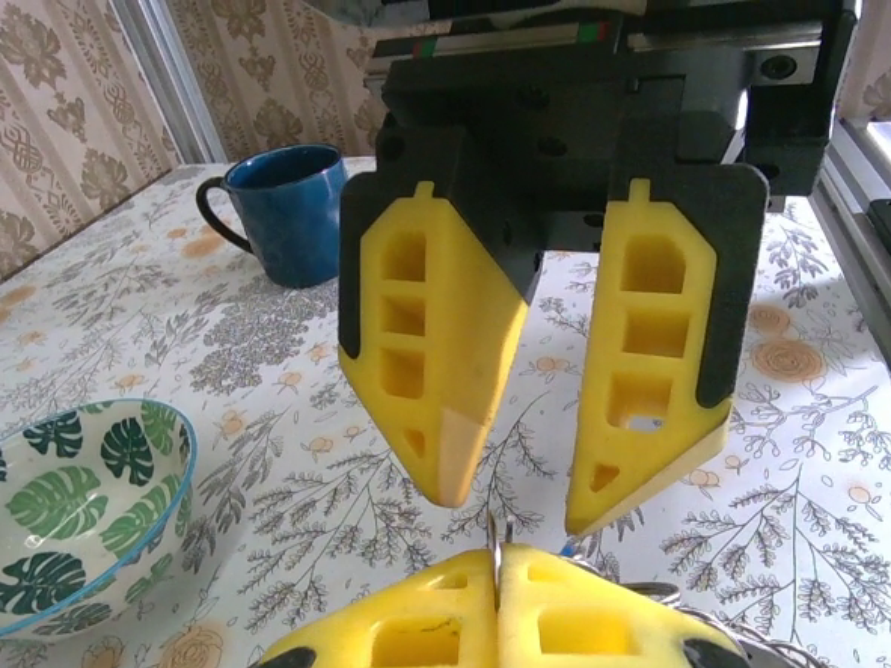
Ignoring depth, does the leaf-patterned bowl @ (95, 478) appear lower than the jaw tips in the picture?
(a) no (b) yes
a

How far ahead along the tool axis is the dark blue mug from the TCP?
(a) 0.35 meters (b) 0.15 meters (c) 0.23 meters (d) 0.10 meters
a

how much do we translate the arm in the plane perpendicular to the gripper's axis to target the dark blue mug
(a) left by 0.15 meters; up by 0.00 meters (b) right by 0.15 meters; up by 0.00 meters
a

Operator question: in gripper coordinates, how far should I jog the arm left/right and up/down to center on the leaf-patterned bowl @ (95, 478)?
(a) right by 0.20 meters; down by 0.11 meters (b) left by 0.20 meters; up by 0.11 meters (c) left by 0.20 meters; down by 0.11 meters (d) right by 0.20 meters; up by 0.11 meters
c

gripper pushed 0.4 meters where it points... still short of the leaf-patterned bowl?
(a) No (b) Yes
a

